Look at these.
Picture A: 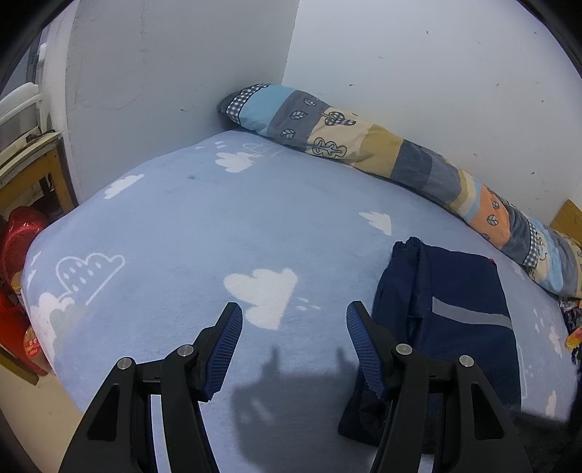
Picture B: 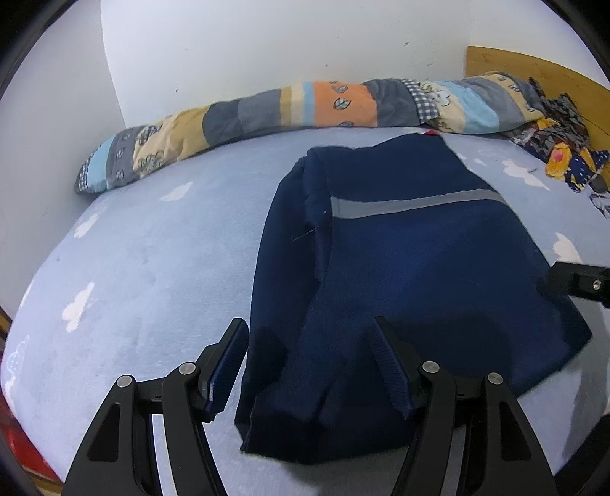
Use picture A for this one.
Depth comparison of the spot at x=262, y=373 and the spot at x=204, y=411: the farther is the spot at x=262, y=373.
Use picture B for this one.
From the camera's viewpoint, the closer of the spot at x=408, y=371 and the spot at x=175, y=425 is the spot at x=175, y=425.
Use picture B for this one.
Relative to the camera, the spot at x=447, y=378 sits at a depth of 62 millimeters.
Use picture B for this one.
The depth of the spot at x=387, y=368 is 87 millimeters.
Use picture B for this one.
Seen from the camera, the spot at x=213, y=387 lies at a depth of 65 millimeters.
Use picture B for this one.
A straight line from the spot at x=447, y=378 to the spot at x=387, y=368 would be 29 millimeters long.
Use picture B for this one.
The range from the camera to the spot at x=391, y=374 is 81 millimeters.
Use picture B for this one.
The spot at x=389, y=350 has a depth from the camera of 87 millimeters.
